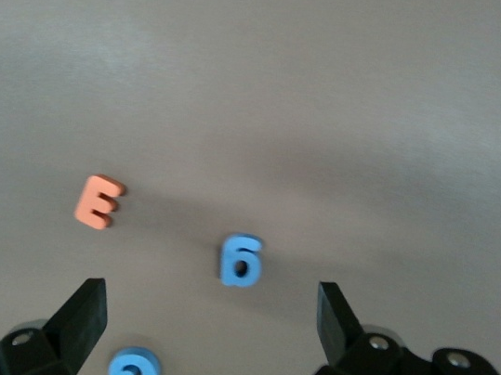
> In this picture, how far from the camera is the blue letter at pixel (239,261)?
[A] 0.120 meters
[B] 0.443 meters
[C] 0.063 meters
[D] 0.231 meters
D
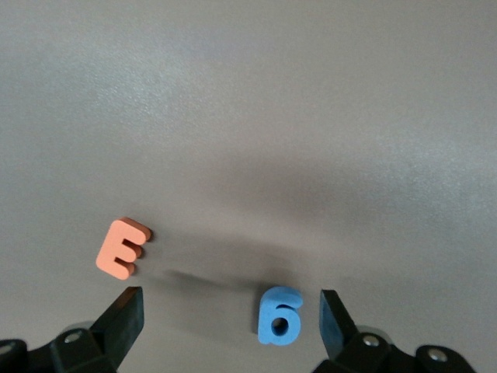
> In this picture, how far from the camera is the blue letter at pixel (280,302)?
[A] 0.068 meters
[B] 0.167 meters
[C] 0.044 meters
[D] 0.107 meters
B
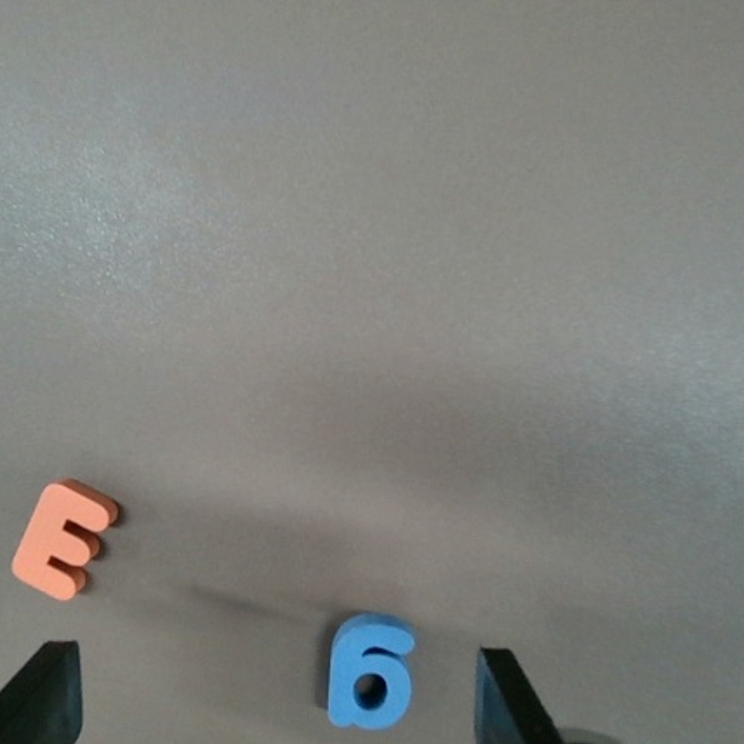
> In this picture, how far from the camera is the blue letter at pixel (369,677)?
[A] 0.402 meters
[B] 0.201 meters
B
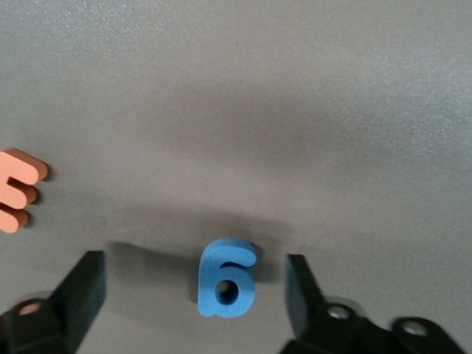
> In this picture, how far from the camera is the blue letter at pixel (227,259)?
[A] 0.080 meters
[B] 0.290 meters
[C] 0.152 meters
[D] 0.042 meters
C
